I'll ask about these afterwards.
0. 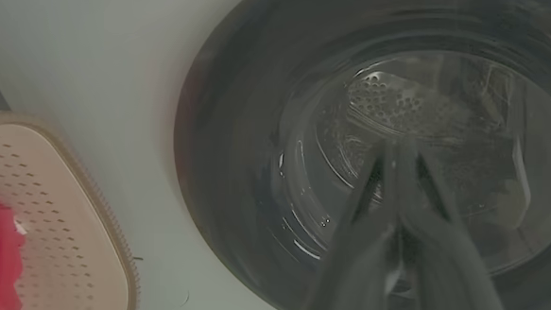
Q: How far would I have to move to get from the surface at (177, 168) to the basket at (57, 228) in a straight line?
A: 16.3 centimeters
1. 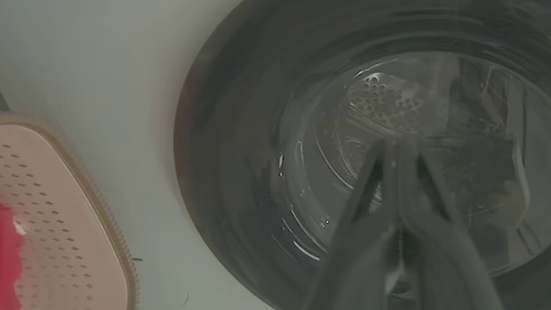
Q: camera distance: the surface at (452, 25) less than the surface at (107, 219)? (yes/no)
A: Yes
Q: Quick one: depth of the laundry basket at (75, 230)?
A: 58.9 centimeters
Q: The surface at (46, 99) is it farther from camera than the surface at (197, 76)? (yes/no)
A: Yes
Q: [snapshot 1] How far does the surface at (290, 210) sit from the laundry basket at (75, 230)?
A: 23.6 centimeters
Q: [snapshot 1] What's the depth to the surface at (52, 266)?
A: 62.4 centimeters
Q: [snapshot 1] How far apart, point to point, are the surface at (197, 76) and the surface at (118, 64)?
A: 10.8 centimeters
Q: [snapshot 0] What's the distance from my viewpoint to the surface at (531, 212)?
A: 46.2 centimeters
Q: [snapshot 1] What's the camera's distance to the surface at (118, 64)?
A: 51.1 centimeters
